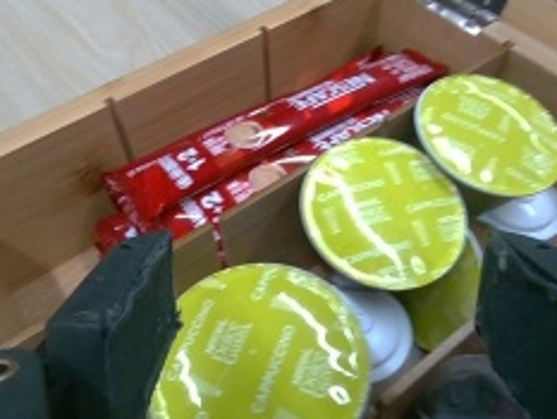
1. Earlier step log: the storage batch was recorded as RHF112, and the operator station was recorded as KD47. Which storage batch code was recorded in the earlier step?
RHF112
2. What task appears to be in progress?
The gripper appears to be picking up or placing items in the wooden box.
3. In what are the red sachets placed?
The red sachets are in a compartment of the wooden box.
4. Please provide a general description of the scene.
An open wooden box with compartments rests on a light surface. It holds red stick-shaped sachets along one side and capsules with shiny green tops beside them. Dark gripper fingers are visible at the lower left and right of the view.
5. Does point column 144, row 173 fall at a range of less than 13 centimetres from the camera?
no
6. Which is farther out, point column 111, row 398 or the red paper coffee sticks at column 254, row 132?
red paper coffee sticks at column 254, row 132
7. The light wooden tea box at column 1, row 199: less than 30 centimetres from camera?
yes
